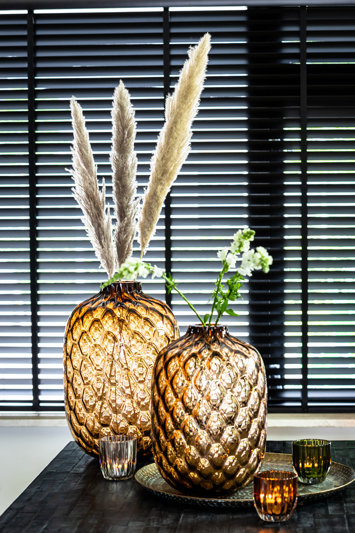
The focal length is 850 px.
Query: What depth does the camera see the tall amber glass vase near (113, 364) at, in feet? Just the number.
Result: 5.4
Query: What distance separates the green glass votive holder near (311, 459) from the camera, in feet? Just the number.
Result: 5.1
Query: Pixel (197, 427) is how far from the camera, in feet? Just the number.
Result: 4.8
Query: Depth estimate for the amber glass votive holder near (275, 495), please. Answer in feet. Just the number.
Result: 4.6
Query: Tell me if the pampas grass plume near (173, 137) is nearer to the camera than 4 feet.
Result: no
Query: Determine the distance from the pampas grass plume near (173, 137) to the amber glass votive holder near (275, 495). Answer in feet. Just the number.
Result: 2.3
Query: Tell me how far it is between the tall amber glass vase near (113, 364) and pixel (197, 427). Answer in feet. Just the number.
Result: 0.9
